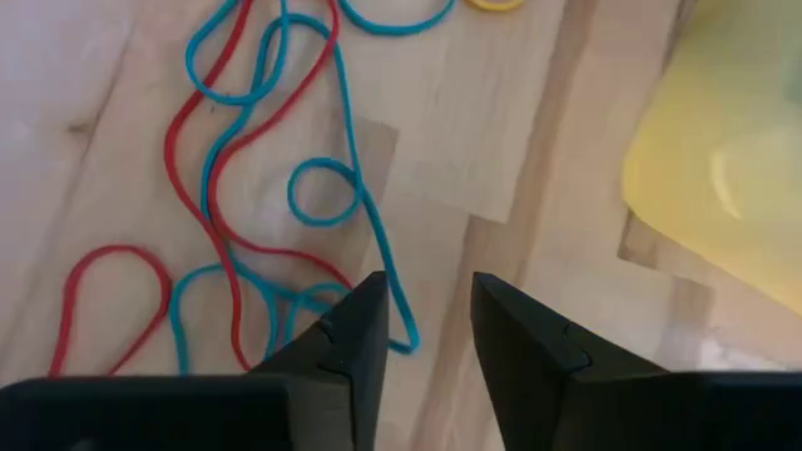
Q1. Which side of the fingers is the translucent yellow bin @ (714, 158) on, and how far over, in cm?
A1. 10.9 cm right

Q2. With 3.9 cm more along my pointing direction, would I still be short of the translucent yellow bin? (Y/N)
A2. Y

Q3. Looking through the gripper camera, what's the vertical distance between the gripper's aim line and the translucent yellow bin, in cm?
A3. 2.5 cm up

